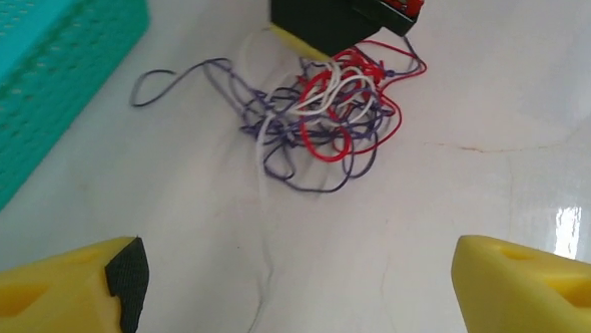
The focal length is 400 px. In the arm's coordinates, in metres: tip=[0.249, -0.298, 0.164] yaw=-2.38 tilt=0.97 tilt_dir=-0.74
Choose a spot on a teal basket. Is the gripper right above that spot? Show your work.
Teal basket: at (58, 4)
Going straight down, the gripper lands at: (327, 300)
Gap right in the picture ≈ -0.131 m
Gap up in the picture ≈ 0.136 m
Picture right, in the arm's axes = (cos(yaw), sin(yaw)) = (cos(-2.38), sin(-2.38)) = (-0.724, -0.690)
Picture up, in the arm's axes = (-sin(yaw), cos(yaw)) = (0.690, -0.724)
Move = gap right × picture right + gap up × picture up = -0.131 × (-0.724, -0.690) + 0.136 × (0.690, -0.724) = (0.189, -0.008) m
New position = tip + move = (0.249, -0.298) + (0.189, -0.008) = (0.438, -0.306) m
Length of the move = √(0.189² + (-0.008)²) = 0.189 m
Lined up (within 0.02 m)? 0.189 ≥ 0.02, so no
